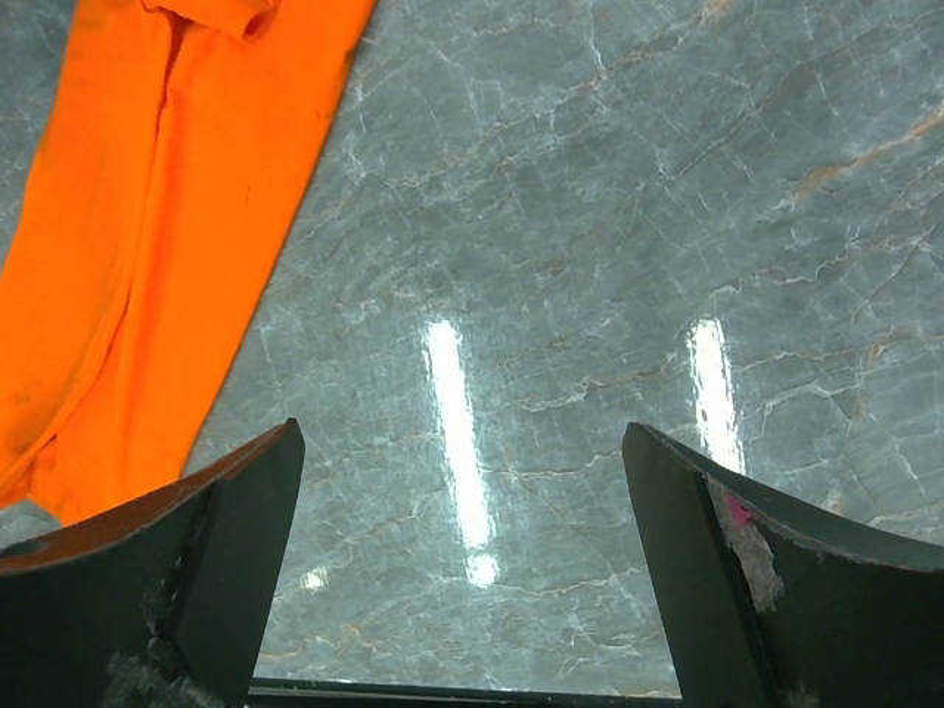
With respect to the fingers, the orange cloth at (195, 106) is located on the left.
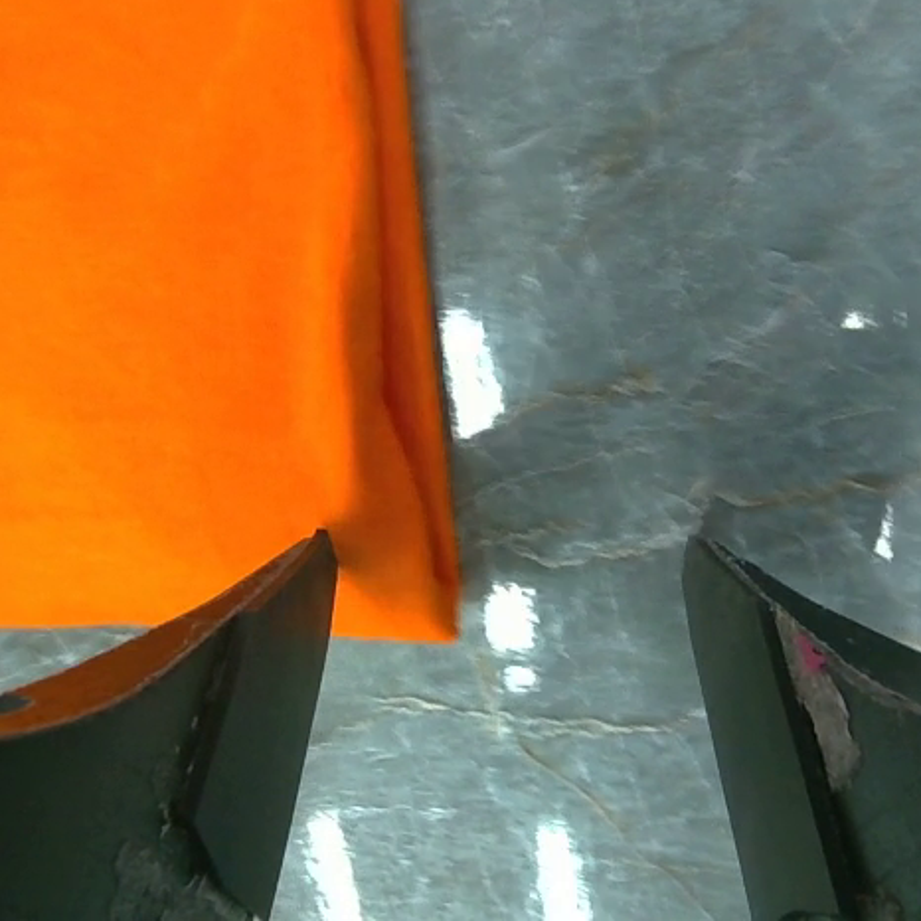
With respect to the fingers, the orange cloth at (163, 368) is located on the left.
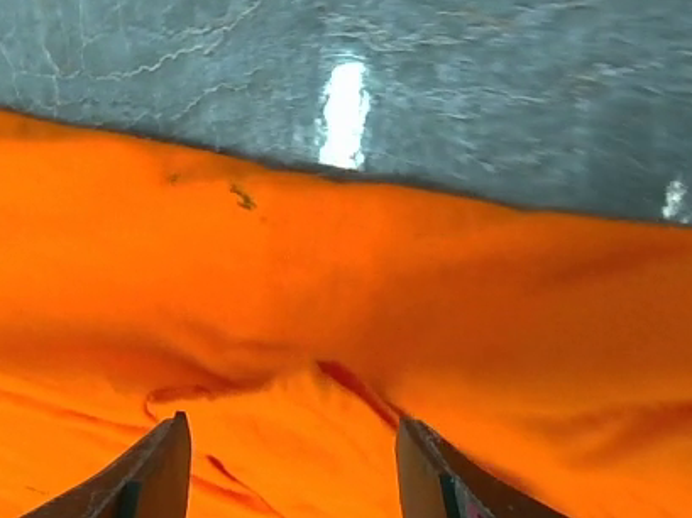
With respect to the fingers, the orange cloth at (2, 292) is located on the left.
